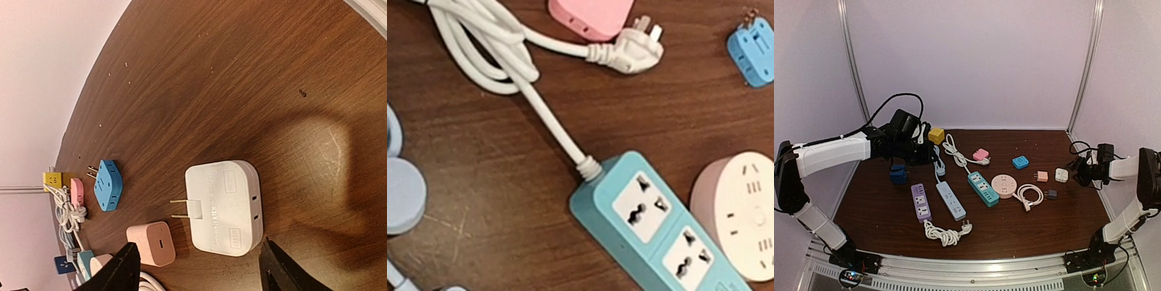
**Question:** Point x=485, y=238 — depth?
**Answer:** about 0.259 m

**Question:** Q: distance between point x=425, y=271 and point x=485, y=238?
**Answer:** about 0.040 m

**Question:** What distance is point x=724, y=108 from the camera at?
**Answer:** about 0.383 m

**Question:** Along the viewing direction, how far away is point x=546, y=78?
**Answer:** about 0.306 m

